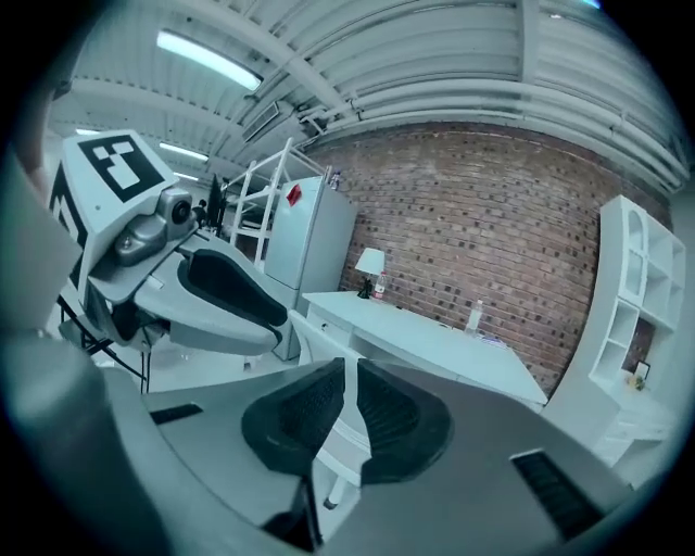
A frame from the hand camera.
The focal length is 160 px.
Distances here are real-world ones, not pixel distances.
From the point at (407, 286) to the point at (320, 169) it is 1.59 m.
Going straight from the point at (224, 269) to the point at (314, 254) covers 1.15 m.
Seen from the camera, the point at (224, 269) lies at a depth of 0.12 m.
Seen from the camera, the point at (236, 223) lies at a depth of 1.88 m.
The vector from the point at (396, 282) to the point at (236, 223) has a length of 2.16 m.
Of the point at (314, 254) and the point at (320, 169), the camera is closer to the point at (314, 254).
